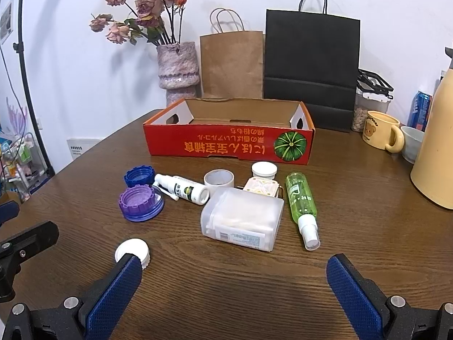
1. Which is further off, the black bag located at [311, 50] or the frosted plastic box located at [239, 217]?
black bag
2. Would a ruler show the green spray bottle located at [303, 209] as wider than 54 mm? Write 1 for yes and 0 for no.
0
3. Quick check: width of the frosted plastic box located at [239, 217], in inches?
3.3
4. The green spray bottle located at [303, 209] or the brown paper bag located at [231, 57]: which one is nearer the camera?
green spray bottle
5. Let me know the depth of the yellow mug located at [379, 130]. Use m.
0.444
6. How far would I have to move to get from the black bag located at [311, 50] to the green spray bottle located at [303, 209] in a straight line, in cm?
44.0
